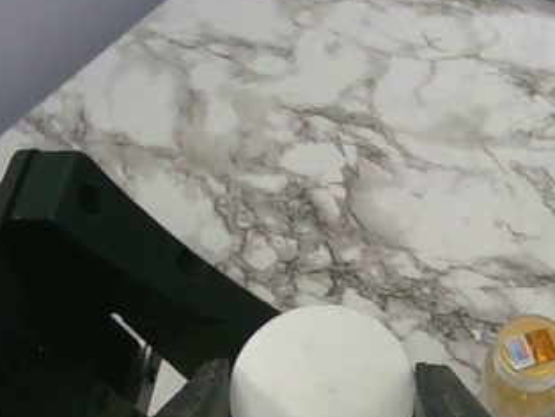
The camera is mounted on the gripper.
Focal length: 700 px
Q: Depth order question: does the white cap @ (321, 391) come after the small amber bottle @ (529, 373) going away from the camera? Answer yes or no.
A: No
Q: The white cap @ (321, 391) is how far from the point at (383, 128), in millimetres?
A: 466 millimetres
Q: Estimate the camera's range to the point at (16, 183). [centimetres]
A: 17.0 centimetres
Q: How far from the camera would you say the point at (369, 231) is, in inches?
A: 20.8 inches
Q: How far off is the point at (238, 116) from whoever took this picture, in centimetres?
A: 62.7 centimetres
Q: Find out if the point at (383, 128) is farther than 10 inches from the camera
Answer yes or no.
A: Yes
